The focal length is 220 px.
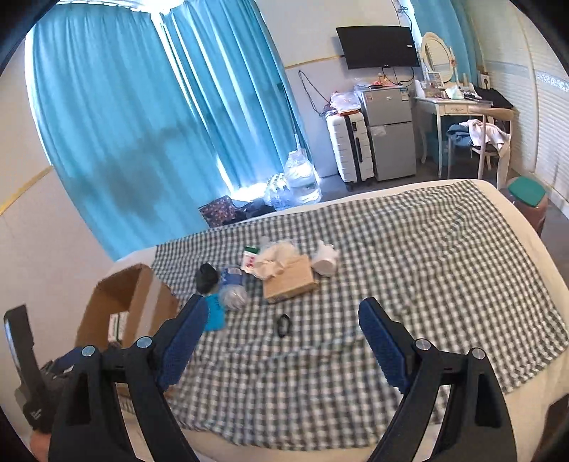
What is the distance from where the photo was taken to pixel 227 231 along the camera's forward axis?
62.4cm

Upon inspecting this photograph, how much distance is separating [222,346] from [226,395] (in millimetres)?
105

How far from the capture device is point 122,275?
1.438ft

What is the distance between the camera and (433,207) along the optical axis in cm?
44.1

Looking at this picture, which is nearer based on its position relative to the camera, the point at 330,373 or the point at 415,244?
the point at 330,373

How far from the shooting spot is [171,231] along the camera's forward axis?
4.115 ft

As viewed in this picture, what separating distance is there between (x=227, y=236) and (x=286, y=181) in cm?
121.5

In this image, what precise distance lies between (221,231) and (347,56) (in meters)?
1.820

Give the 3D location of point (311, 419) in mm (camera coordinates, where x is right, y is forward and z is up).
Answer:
(39, 237, -265)

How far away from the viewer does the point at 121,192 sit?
911 mm

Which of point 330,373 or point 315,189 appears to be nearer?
point 330,373

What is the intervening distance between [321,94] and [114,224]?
1872mm

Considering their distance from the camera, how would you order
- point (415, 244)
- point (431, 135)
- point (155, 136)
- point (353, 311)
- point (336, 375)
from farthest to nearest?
point (431, 135) > point (155, 136) > point (415, 244) > point (353, 311) > point (336, 375)

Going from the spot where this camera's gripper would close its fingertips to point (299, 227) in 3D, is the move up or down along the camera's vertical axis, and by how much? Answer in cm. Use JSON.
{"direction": "up", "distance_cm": 6.3}

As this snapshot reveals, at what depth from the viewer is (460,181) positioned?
0.480m

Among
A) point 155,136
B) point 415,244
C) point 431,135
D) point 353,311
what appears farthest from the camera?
point 431,135

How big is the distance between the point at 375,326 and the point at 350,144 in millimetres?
1716

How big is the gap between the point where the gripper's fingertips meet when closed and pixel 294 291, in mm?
290

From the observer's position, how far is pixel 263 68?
5.073 ft

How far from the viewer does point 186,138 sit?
5.398 ft

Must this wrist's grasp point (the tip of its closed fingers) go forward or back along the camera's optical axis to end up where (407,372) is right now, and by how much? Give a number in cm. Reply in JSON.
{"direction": "back", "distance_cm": 7.1}

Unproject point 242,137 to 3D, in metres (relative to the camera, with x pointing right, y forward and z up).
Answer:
(-0.426, 2.006, 1.012)

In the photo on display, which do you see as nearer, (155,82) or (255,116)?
(155,82)

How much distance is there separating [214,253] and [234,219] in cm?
125.3

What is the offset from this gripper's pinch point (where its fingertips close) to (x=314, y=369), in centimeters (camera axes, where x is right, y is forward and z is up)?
(4.6, 17.6, -17.5)

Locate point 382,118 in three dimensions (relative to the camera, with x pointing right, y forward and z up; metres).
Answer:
(0.754, 1.383, 0.922)

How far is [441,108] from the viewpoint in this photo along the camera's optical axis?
1.168 m
